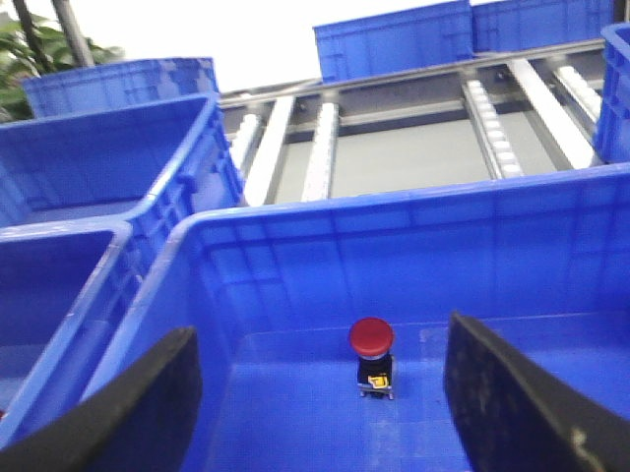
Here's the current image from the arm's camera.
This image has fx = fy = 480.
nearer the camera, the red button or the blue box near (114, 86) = red button
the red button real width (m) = 0.04
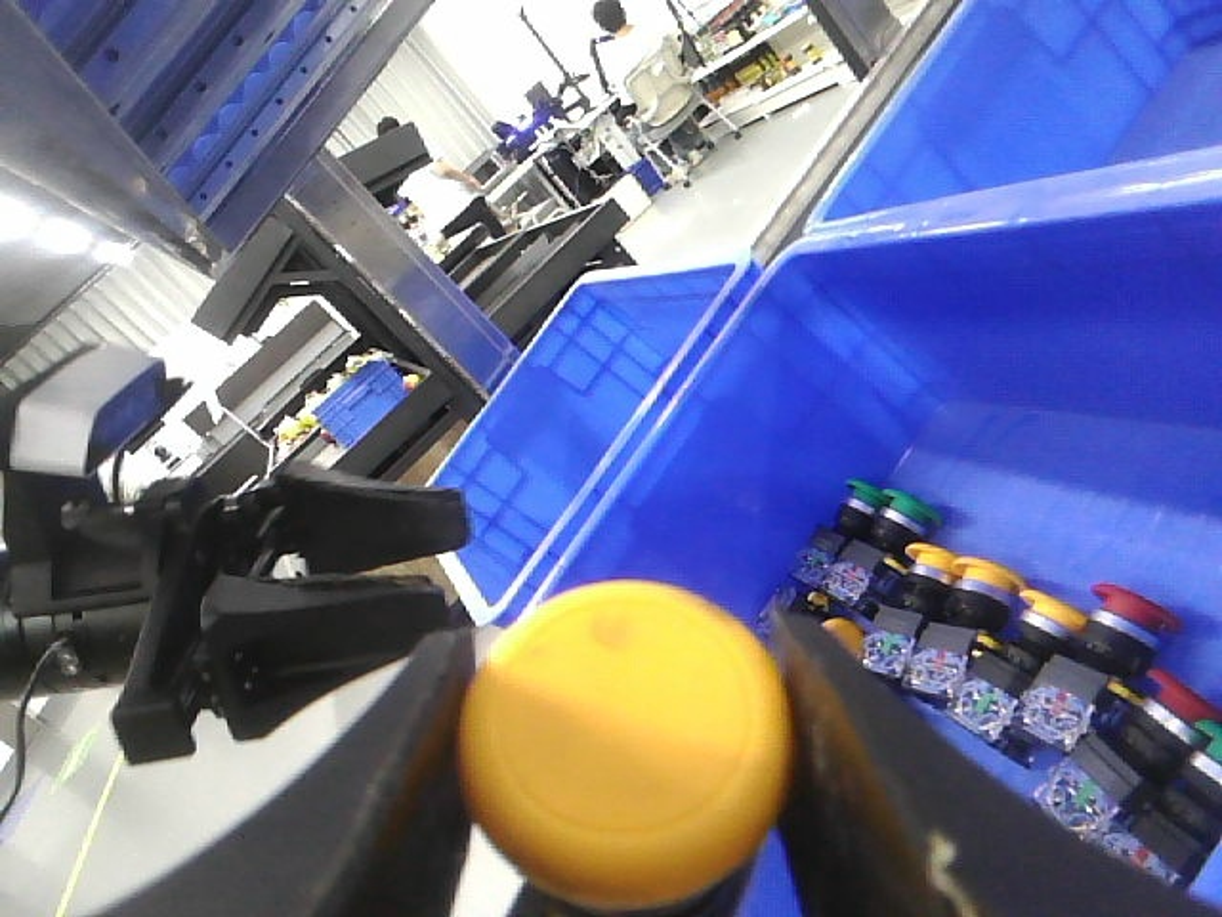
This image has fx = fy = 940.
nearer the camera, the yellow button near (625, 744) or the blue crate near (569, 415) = yellow button
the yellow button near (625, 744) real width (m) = 0.04
